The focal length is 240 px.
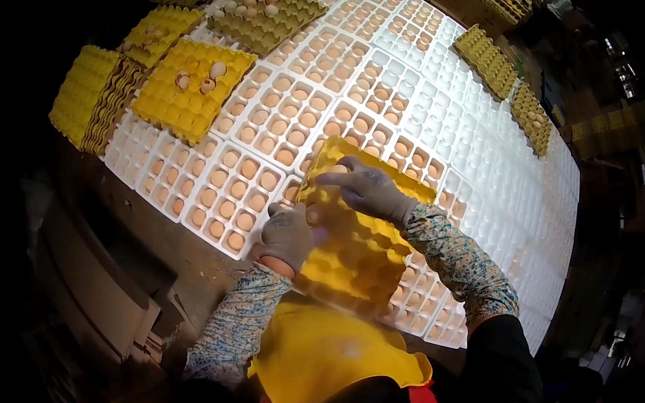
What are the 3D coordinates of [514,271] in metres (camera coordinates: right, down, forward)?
(0.745, 0.274, 0.656)

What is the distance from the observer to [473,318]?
25.9cm

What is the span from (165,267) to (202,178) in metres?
1.134

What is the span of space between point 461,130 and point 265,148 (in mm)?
604

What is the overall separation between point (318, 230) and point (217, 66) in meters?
0.504

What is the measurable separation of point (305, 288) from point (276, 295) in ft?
0.800

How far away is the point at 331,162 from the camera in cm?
48.2

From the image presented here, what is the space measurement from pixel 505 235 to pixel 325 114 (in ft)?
2.412

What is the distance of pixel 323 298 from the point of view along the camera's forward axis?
0.551 m

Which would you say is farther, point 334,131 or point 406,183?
point 334,131

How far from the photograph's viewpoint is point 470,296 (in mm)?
291

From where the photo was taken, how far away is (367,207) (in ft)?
1.208

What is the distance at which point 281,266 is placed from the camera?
0.322 m

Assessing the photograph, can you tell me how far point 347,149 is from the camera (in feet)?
1.630

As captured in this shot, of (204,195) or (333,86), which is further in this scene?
(333,86)

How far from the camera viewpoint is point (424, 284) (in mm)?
582

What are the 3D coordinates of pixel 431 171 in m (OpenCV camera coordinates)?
(0.317, -0.088, 0.630)

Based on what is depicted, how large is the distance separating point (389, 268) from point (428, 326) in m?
0.285

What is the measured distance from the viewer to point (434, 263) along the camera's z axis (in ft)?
1.120

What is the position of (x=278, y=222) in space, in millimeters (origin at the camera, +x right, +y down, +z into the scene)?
(-70, 33, 370)
